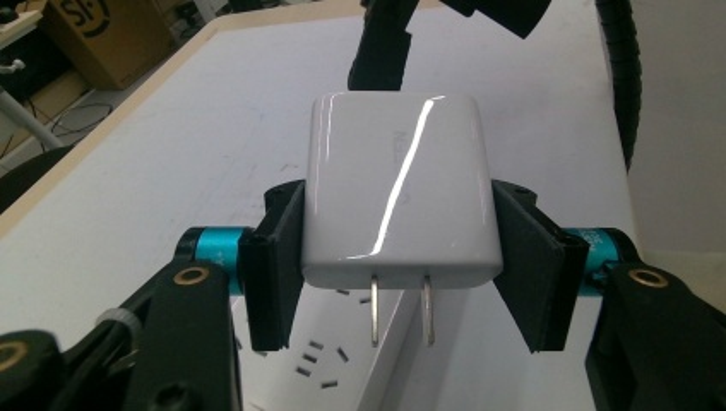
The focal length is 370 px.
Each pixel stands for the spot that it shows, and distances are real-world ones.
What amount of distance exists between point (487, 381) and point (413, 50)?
0.33 meters

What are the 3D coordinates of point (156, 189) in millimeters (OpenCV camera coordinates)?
(-190, -15, 339)

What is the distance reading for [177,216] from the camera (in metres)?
0.31

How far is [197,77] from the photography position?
47.5 centimetres

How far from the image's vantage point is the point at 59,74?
2.23m

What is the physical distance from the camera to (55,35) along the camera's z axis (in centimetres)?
211.6

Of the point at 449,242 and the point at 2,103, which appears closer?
the point at 449,242

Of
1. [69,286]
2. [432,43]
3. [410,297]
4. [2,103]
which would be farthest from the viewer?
[2,103]

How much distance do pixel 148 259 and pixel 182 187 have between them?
7.5 centimetres

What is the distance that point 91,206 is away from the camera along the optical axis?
34.7 centimetres

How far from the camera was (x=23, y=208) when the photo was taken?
37.5cm

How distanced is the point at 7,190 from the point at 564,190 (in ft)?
3.61

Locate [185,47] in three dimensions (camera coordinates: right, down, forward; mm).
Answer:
(-269, -241, 560)

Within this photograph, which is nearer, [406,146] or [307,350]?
[406,146]

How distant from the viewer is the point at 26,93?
6.915ft

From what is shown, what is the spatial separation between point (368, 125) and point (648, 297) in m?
0.07

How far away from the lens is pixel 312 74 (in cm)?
40.8

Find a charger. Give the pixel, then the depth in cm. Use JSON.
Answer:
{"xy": [398, 197], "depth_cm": 9.1}
